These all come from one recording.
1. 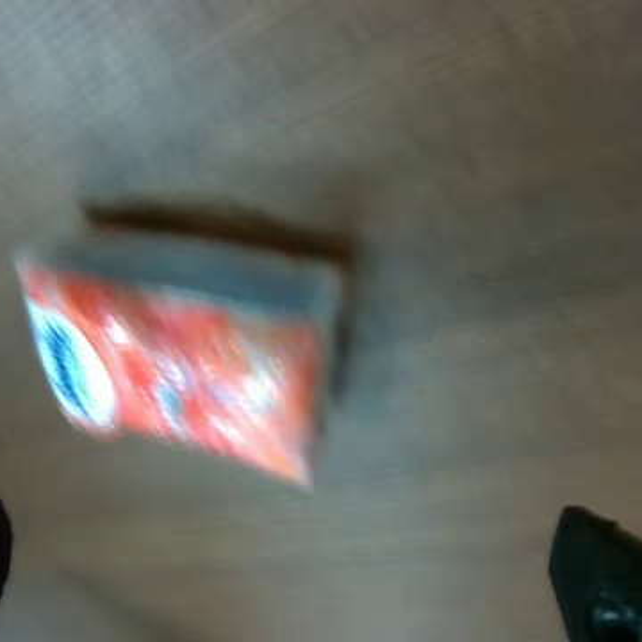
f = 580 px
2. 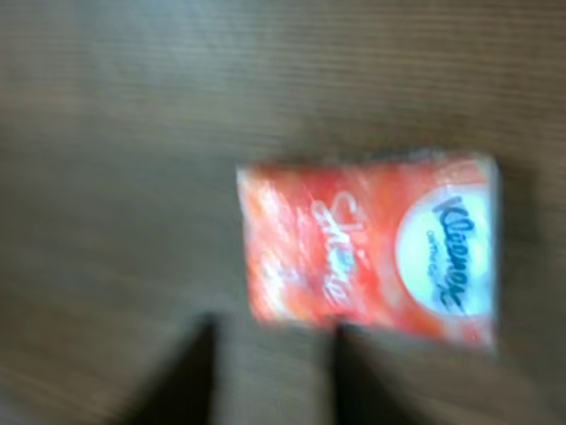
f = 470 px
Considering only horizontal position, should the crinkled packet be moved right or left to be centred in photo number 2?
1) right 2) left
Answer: 2
